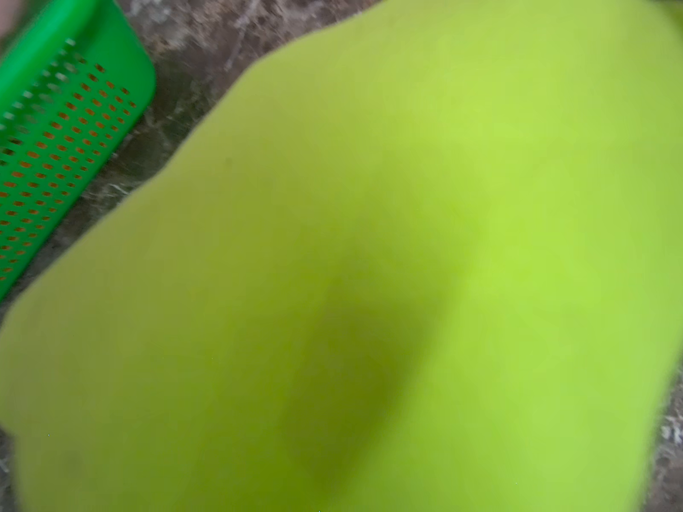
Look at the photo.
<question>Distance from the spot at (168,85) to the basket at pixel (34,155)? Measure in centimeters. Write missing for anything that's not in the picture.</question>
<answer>Roughly 10.7 cm in a straight line.</answer>
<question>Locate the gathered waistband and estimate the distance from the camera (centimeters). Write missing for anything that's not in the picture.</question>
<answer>missing</answer>
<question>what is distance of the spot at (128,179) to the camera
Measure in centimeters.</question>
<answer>Somewhere near 23.8 cm.</answer>
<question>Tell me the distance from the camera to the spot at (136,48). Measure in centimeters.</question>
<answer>20.7 cm or so.</answer>
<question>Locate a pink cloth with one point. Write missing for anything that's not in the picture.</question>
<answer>missing</answer>
